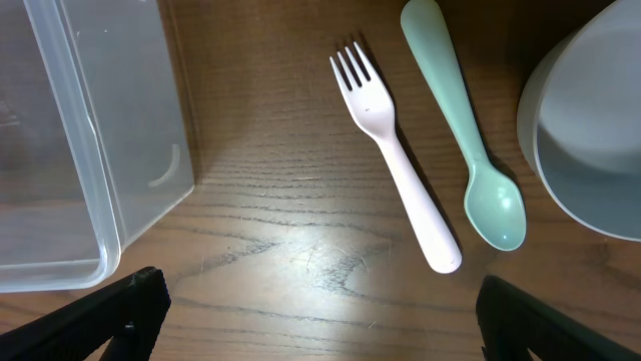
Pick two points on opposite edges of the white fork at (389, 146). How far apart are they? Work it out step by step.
Real size ≈ 16.2 cm
Edges: (344, 47), (448, 273)
Size in pixels = √((448 - 344)² + (273 - 47)²) = 249 px
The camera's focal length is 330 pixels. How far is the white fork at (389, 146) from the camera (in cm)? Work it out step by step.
Depth = focal length · real size / size in pixels = 330 · 16.2 / 249 = 21.5 cm
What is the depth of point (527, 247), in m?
0.214
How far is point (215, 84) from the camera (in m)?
0.210
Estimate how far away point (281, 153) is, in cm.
21.8
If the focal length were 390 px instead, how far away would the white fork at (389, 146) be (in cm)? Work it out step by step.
Depth = focal length · real size / size in pixels = 390 · 16.2 / 249 = 25.4 cm
